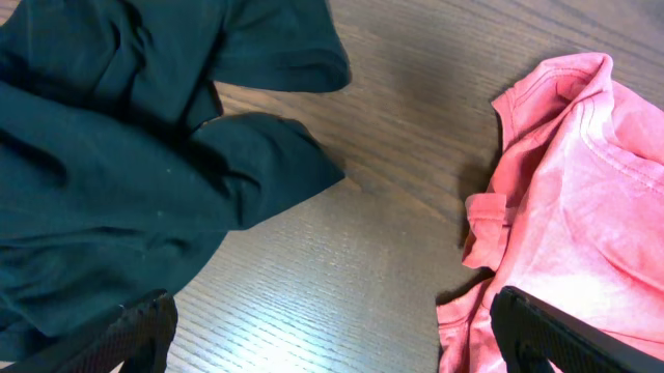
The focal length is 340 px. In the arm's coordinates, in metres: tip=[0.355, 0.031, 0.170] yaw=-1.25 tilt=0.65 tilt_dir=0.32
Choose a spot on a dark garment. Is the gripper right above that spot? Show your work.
Dark garment: pixel (132, 184)
Spot straight below the gripper: (331, 272)
Gap right in the image ≈ -0.145 m
Gap up in the image ≈ 0.061 m
Image right, in the arm's axes = (cos(yaw), sin(yaw)) = (cos(-1.25), sin(-1.25)) = (0.315, -0.949)
Image up, in the arm's axes = (-sin(yaw), cos(yaw)) = (0.949, 0.315)
Move = gap right * image right + gap up * image up = -0.145 * (0.315, -0.949) + 0.061 * (0.949, 0.315) = (0.012, 0.157) m
Goal = tip + move = (0.355, 0.031) + (0.012, 0.157) = (0.367, 0.188) m
Length of the move = sqrt(0.012^2 + 0.157^2) = 0.157 m
Lined up (within 0.02 m)? 0.157 >= 0.02, so no
